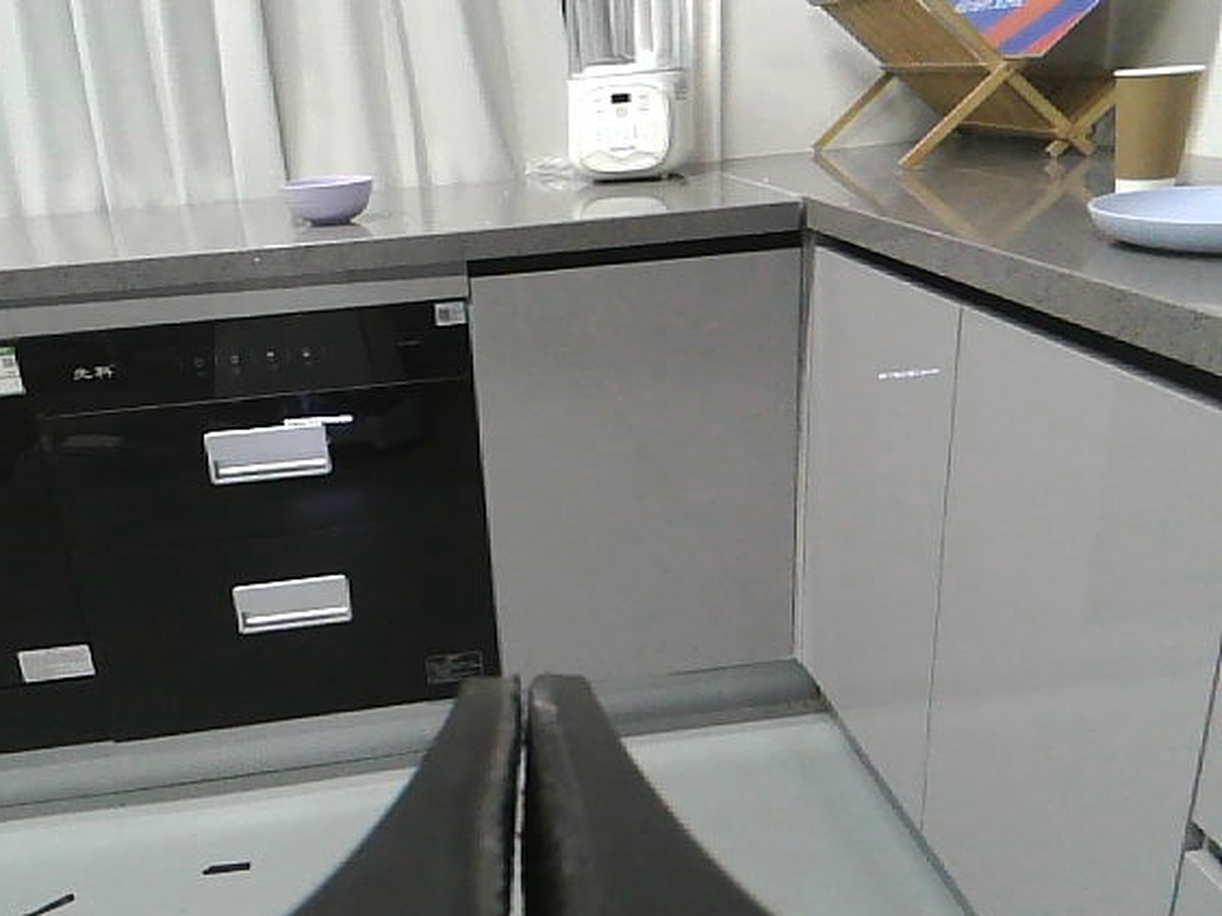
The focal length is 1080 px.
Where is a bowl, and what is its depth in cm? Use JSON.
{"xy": [326, 200], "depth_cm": 148.9}
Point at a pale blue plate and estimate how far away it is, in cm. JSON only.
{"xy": [1166, 222], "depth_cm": 87.8}
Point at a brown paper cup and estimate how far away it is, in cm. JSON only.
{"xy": [1157, 98], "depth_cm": 104.6}
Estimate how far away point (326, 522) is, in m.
1.535
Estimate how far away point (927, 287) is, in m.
1.124
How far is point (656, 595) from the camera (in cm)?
163.5
